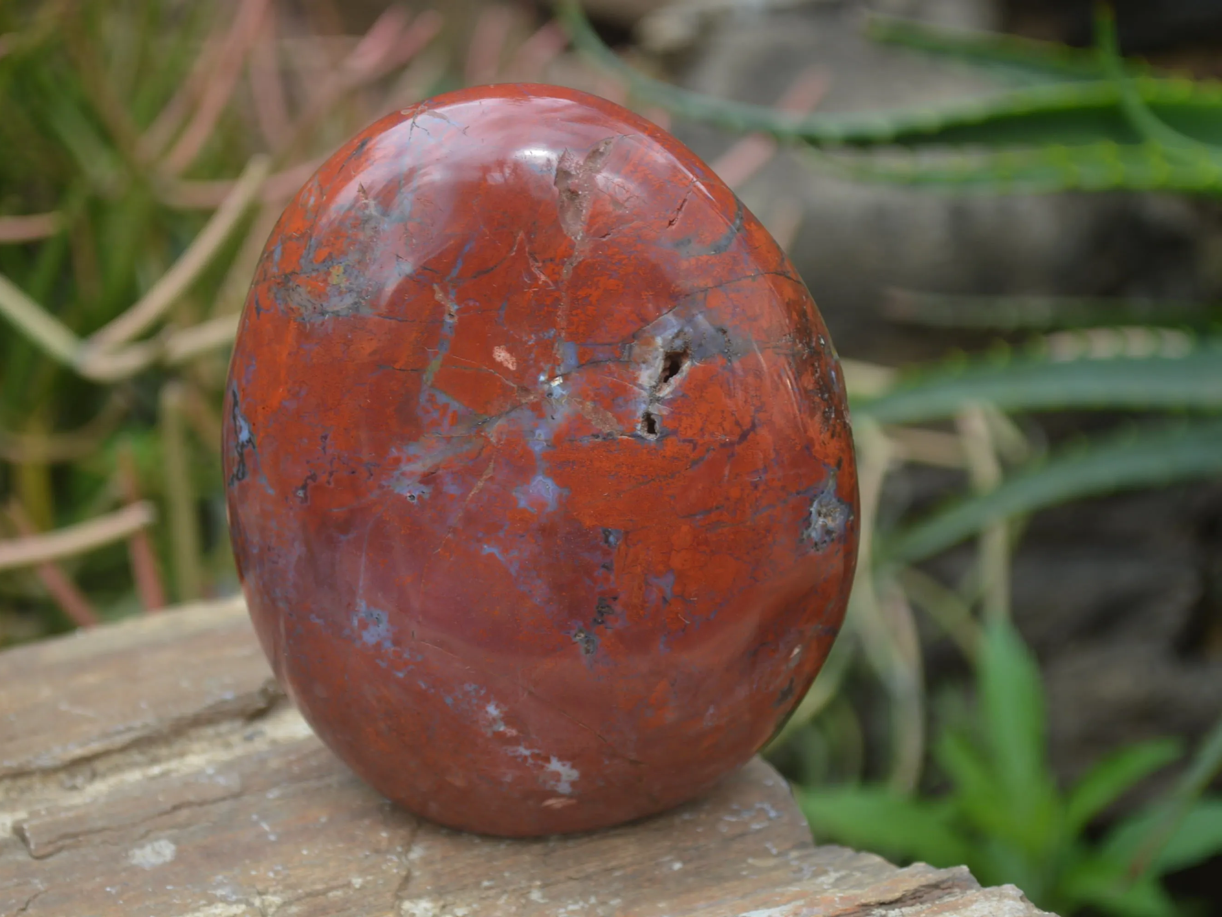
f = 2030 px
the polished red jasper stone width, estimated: 0.107 m
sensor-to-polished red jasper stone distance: 0.342 m
